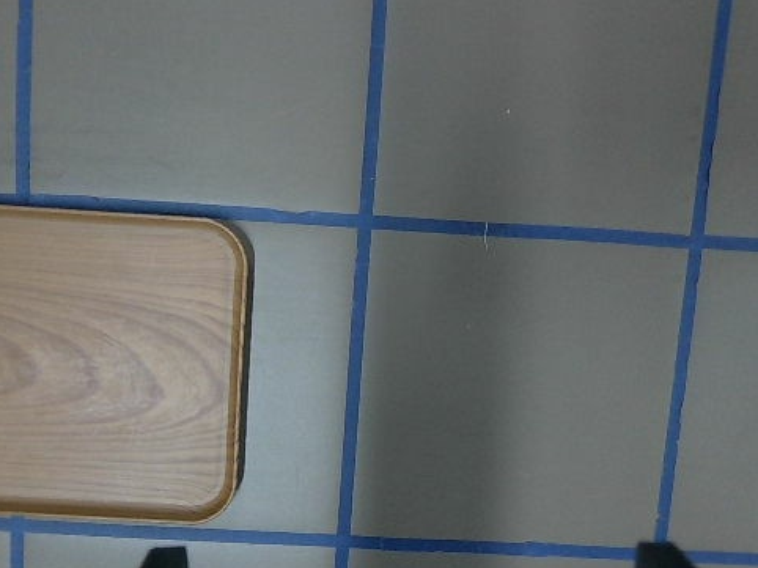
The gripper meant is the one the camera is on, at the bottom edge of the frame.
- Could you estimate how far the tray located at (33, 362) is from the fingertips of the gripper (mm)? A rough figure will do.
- Around 435 mm
